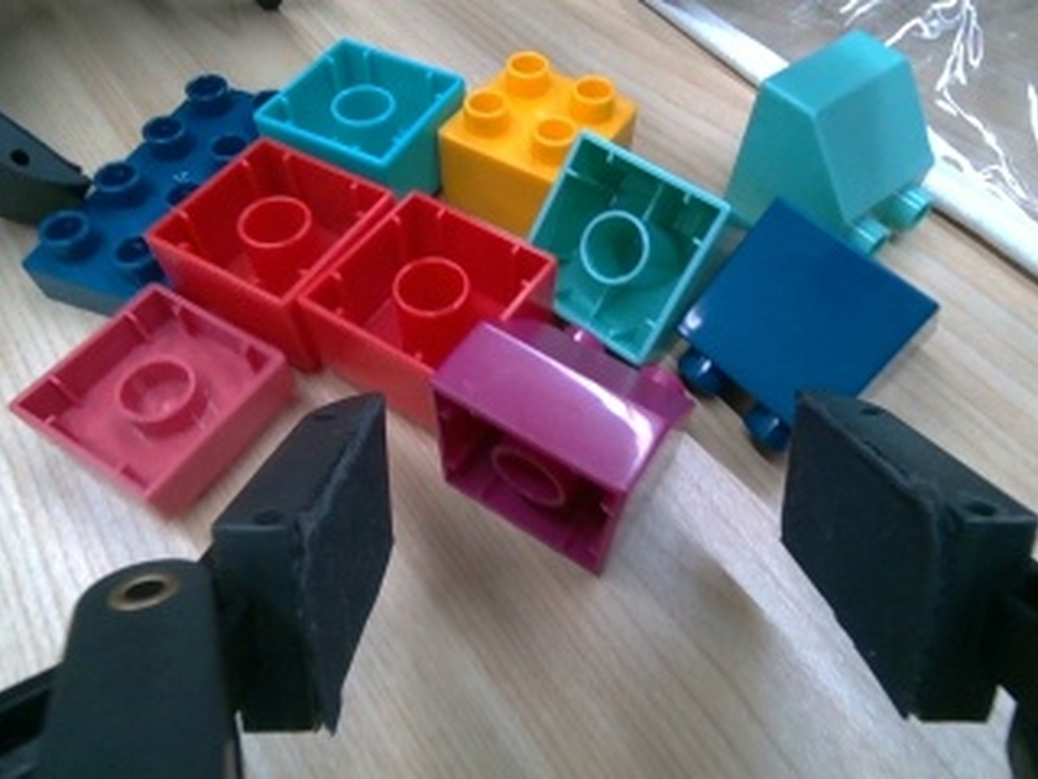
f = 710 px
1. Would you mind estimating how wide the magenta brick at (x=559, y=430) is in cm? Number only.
3.2
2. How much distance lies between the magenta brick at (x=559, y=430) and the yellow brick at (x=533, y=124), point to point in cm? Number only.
7.3
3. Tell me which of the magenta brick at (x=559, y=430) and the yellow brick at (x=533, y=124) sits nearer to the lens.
magenta brick
